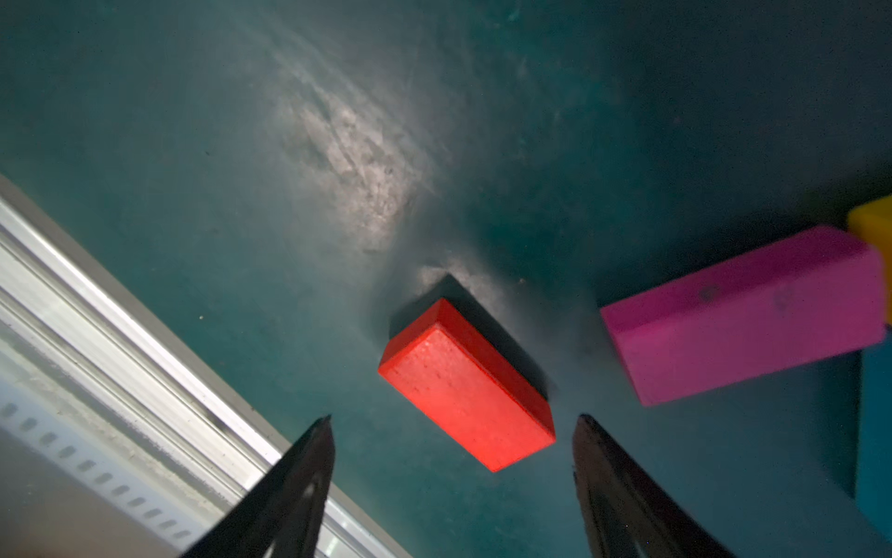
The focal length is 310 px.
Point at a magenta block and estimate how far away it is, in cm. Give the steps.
Location: (788, 305)
Edges: (732, 259), (770, 372)
Size in pixels = sqrt((770 - 732)**2 + (372 - 259)**2) = 119 px
True size ~ 3.3 cm
Depth = focal length * true size / size in pixels = 310 * 3.3 / 119 = 8.6 cm
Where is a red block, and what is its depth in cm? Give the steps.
Location: (444, 367)
Edges: (439, 425), (504, 358)
Size in pixels = sqrt((504 - 439)**2 + (425 - 358)**2) = 93 px
True size ~ 3.2 cm
Depth = focal length * true size / size in pixels = 310 * 3.2 / 93 = 10.7 cm
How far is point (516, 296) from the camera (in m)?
0.105
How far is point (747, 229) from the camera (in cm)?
8.9
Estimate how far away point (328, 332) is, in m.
0.121
